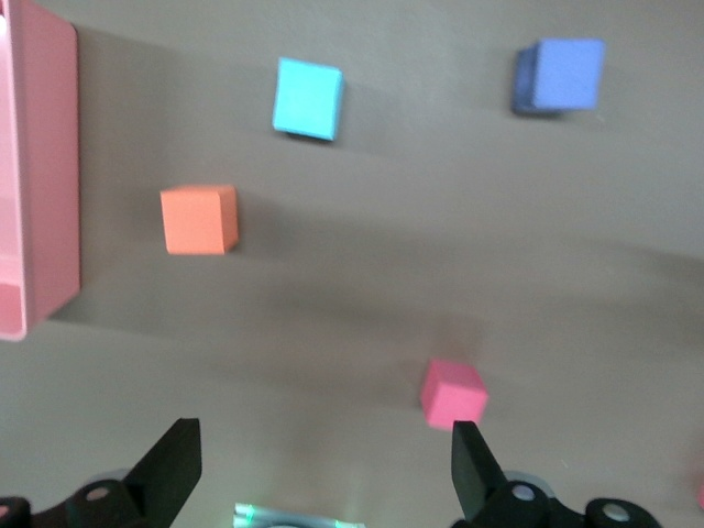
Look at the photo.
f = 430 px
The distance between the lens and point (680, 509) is 0.628 m.
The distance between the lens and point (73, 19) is 0.430 m.
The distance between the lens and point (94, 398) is 0.564 m.
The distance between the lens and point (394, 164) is 0.475 m.
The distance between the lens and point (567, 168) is 0.478 m.
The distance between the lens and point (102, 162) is 0.472 m.
